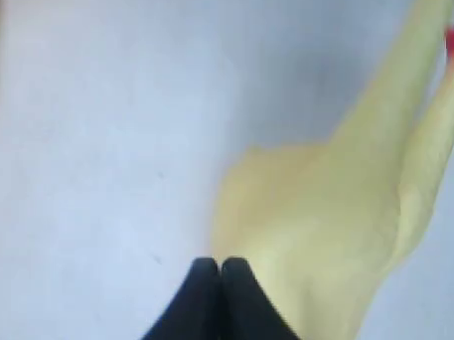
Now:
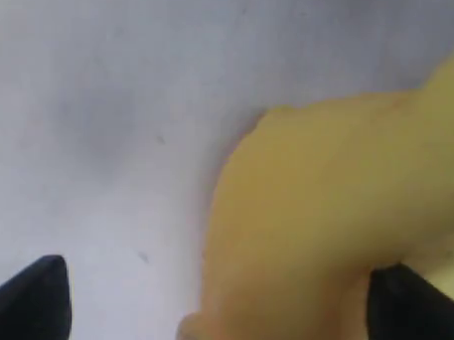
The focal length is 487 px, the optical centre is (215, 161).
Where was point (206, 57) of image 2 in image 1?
[192, 122]
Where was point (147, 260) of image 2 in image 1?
[151, 261]
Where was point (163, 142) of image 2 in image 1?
[163, 179]
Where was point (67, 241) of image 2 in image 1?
[96, 246]
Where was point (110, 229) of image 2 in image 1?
[126, 238]
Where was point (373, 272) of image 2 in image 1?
on the gripper
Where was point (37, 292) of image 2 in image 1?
on the gripper
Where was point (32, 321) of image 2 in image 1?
on the gripper
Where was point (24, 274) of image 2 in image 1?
on the gripper
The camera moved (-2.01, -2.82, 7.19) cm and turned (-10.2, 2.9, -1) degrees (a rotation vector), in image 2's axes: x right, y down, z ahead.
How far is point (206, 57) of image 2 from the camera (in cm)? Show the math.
Same point in image 1: (192, 122)
Lens distortion: small
Corrected for the turn = (192, 122) rotated by (10.2, -2.9, 1) degrees = (168, 32)
Disparity in x = 168 - 206 = -38 px
Pixels from centre = 168 - 215 = -47 px
Depth = (focal length * move right - pixels from centre * move ahead) / disparity = (487 * (-2.01) - (-47) * 7.19) / (-38) = (-978.87 - (-337.93)) / (-38) = -640.94 / (-38) = 16.9 cm
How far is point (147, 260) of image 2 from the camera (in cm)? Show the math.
Same point in image 1: (151, 261)
Lens distortion: small
Corrected for the turn = (151, 261) rotated by (10.2, -2.9, 1) degrees = (126, 172)
Disparity in y = 172 - 260 = -88 px
Pixels from centre = 172 - 161 = 11 px
Depth = (focal length * move down - pixels from centre * move ahead) / disparity = (487 * (-2.82) - 11 * 7.19) / (-88) = (-1373.34 - 79.09) / (-88) = -1452.43 / (-88) = 16.5 cm
